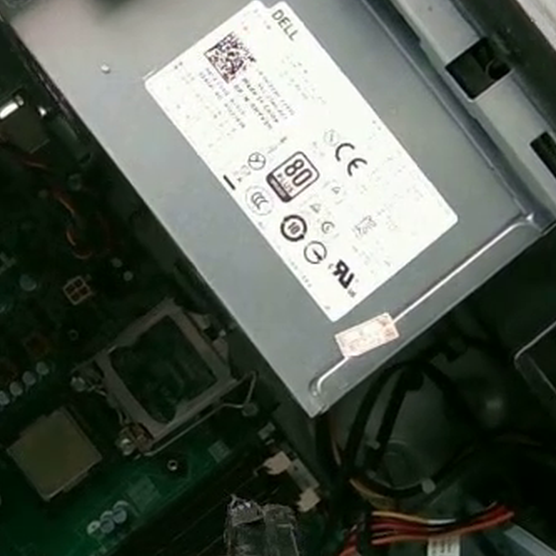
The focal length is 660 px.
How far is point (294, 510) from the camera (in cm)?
29.3
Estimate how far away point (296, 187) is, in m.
0.169
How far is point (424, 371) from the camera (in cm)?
32.2
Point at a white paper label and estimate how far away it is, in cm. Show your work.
Position in the image: (266, 107)
Edges: (209, 35), (396, 271)
Apparent span = √((396 - 209)² + (271 - 35)²) = 301 px
Physical span ≈ 7.7 cm
Distance from the camera = focal length · physical span / apparent span = 660 · 7.7 / 301 = 16.9 cm
